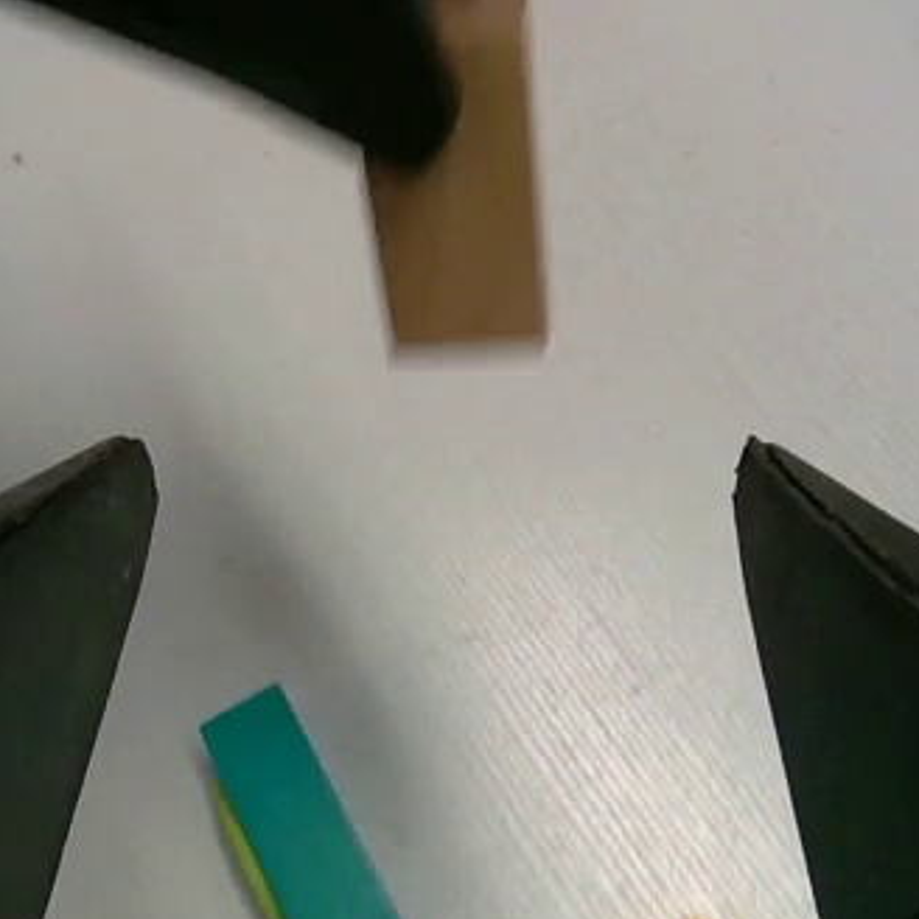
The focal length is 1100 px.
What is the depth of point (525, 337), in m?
0.161
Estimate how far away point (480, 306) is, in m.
0.159
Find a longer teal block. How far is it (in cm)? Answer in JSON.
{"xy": [329, 889], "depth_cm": 28.0}
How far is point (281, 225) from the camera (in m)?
0.430
